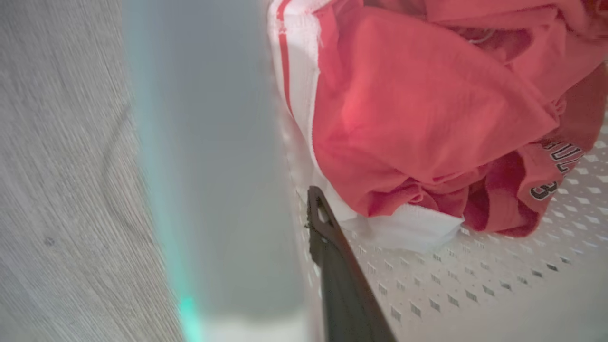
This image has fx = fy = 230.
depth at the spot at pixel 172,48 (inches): 7.3
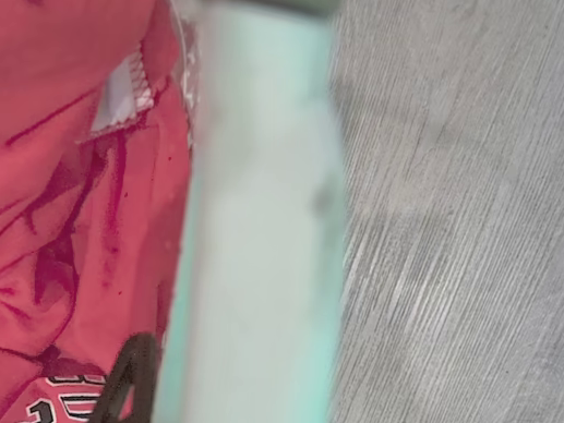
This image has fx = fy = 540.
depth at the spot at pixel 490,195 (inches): 16.5
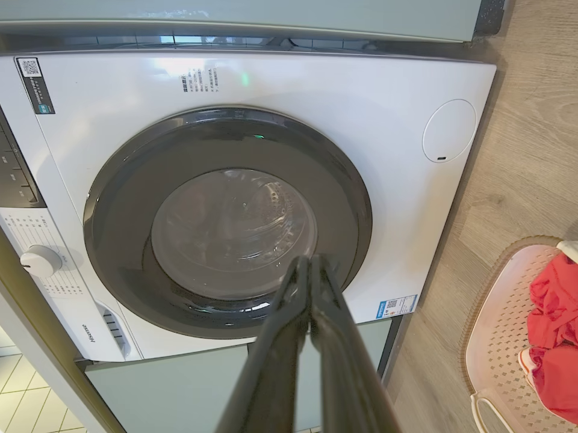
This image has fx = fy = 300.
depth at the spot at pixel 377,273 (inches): 26.6
